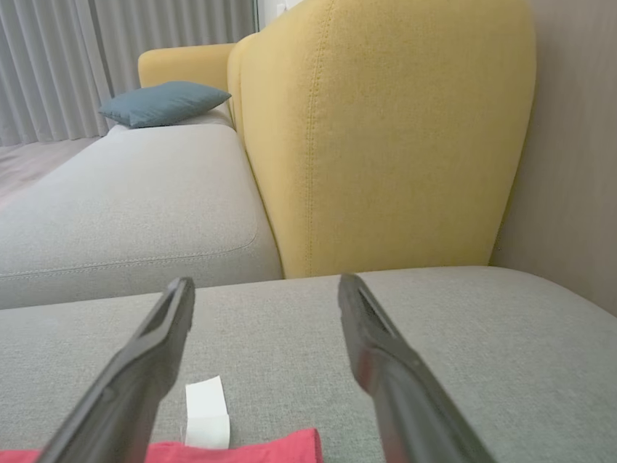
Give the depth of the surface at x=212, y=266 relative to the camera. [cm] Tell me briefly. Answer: The camera sees the surface at x=212, y=266 at a depth of 52.4cm.
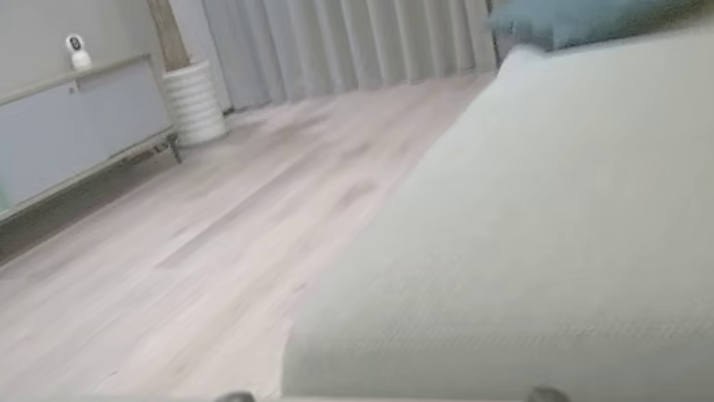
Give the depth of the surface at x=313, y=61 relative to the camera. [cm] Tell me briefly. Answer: The camera sees the surface at x=313, y=61 at a depth of 404.8cm.
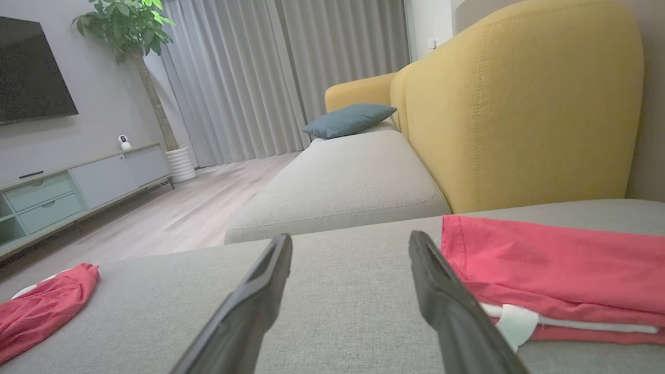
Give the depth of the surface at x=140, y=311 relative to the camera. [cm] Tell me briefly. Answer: The camera sees the surface at x=140, y=311 at a depth of 35.8cm.
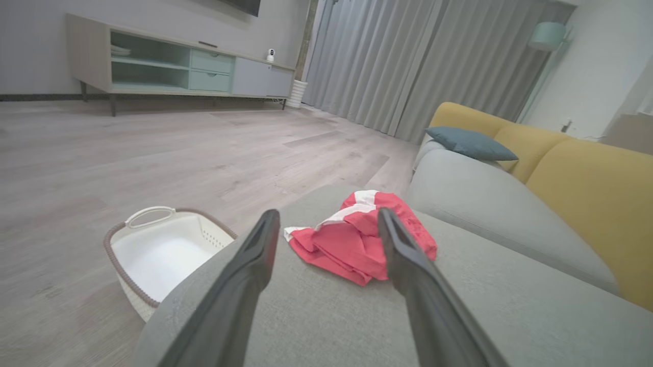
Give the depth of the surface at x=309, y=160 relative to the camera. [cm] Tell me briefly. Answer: The camera sees the surface at x=309, y=160 at a depth of 175.2cm.
